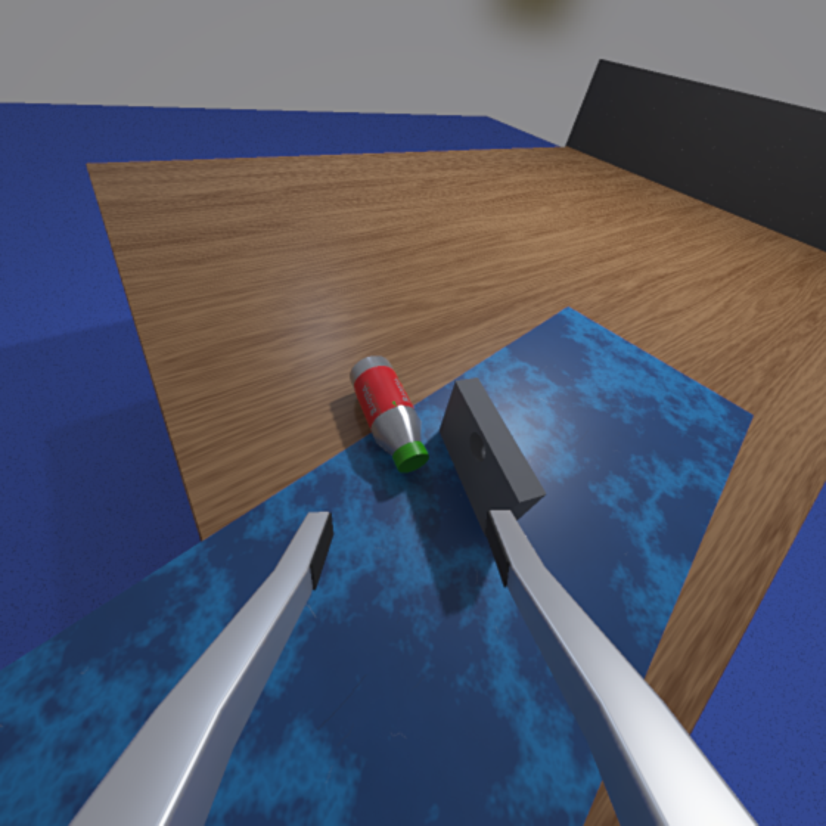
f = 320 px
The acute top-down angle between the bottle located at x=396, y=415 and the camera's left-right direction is 66°.
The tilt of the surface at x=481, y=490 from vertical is 0°.
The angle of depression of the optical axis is 51°.
